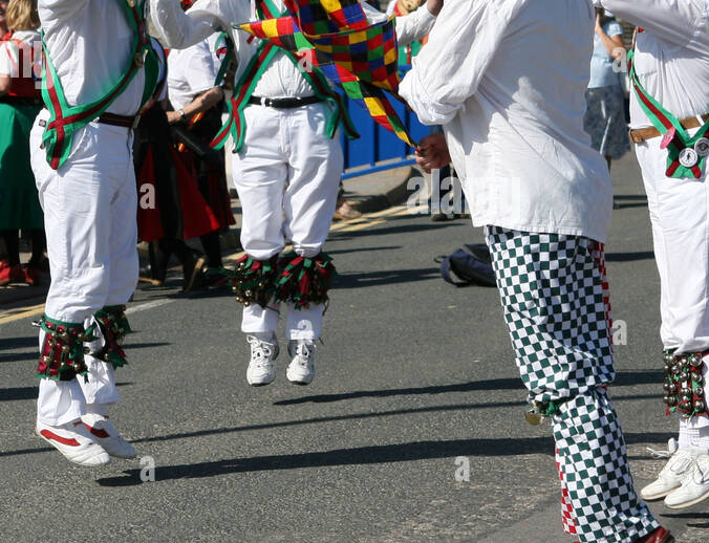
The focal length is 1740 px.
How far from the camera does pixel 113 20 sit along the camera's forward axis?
22.5 ft

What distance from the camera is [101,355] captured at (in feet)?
22.9

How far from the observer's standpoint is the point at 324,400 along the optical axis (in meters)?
8.32

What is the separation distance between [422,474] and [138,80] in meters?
1.91

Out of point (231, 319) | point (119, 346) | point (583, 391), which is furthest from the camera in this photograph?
point (231, 319)

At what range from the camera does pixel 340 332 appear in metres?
10.1

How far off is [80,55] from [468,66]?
232 cm

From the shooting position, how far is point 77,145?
22.3ft

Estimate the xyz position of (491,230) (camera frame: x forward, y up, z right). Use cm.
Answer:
(505, 12, 40)

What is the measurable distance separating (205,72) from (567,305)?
6.79 meters

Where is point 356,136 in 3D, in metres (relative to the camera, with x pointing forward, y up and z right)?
(8.31, 0.64, 0.01)

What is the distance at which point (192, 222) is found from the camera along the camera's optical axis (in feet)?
37.6

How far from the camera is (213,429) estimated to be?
7783mm

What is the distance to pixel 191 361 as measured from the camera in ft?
30.8

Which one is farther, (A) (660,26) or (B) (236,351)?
(B) (236,351)

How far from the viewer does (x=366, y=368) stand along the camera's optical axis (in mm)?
9061

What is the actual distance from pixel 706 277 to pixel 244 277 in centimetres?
278

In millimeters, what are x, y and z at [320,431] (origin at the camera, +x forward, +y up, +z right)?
(7676, -701, -148)

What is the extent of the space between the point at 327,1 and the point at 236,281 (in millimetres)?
1386

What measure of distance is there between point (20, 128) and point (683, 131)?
669 centimetres

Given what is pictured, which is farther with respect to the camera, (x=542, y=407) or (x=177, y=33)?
(x=177, y=33)

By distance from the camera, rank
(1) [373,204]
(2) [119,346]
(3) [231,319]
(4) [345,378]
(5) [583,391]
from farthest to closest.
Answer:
1. (1) [373,204]
2. (3) [231,319]
3. (4) [345,378]
4. (2) [119,346]
5. (5) [583,391]
